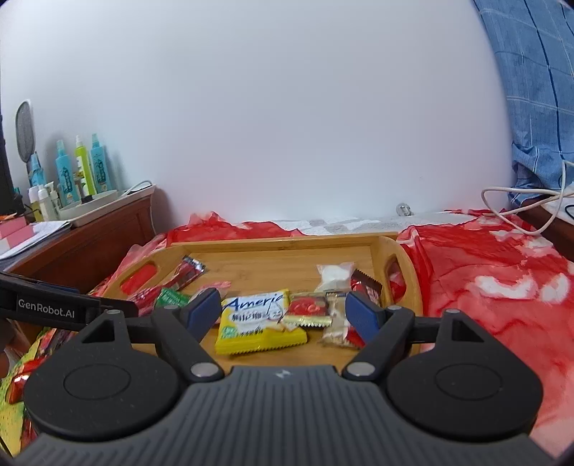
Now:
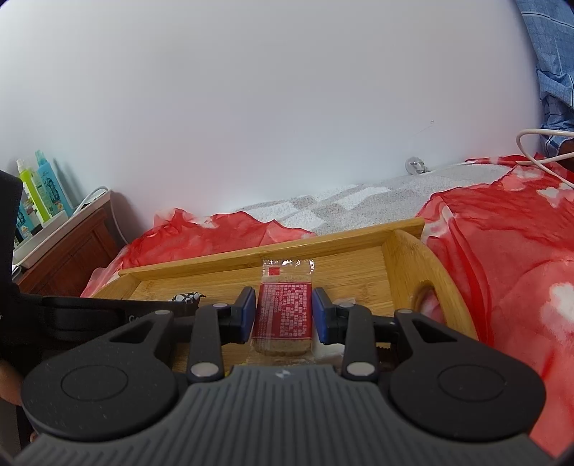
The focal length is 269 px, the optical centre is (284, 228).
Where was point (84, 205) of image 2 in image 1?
[132, 192]
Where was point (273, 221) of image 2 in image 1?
[296, 229]
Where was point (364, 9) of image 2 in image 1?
[385, 86]
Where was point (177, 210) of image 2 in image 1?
[213, 213]
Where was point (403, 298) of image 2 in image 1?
[379, 267]
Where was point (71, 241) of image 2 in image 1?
[118, 216]
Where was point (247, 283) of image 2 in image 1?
[279, 261]
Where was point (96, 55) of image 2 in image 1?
[169, 70]
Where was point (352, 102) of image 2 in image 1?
[364, 156]
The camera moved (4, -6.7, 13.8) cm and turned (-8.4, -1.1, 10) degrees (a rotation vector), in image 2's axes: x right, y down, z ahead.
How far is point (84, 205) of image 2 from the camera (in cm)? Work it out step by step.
In image 1: (132, 192)
Lens distortion: too large to triangulate
Estimated depth ≈ 50.1 cm
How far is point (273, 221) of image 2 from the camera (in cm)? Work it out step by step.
In image 1: (296, 229)
Lens distortion: small
Without the rotation = (296, 229) rotated by (8.4, 1.1, -10) degrees = (298, 187)
Parallax in y = 187 - 221 = -34 px
Pixels from centre = 187 - 228 = -41 px
Depth = (focal length · move down - pixels from centre · move ahead) / parallax = (269 · (-6.7) - (-41) · 13.8) / (-34) = (-1802.3 - (-565.8)) / (-34) = -1236.5 / (-34) = 36.4 cm
